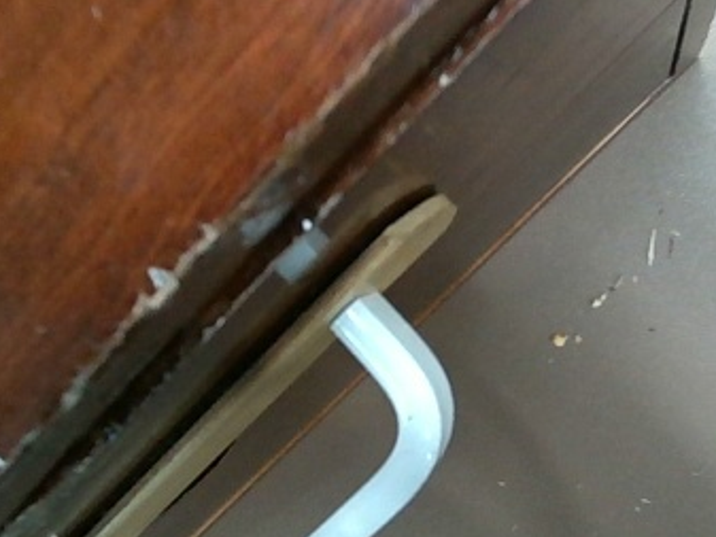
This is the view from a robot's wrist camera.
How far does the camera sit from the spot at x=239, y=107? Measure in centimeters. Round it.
Close to 8 centimeters.
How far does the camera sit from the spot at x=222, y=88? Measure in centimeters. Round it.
Close to 8 centimeters.
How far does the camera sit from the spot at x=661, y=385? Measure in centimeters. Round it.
Close to 27 centimeters.
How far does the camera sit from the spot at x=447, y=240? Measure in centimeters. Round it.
Close to 19 centimeters.
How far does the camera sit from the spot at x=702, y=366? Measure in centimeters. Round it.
Close to 26 centimeters.
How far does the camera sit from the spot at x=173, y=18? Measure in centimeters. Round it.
Close to 8 centimeters.
